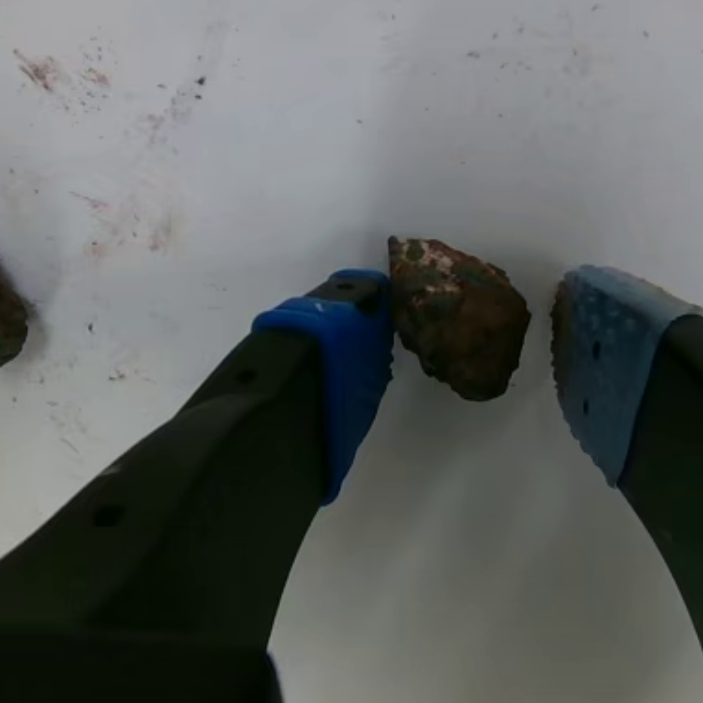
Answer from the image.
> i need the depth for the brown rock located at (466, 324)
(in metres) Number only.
0.119
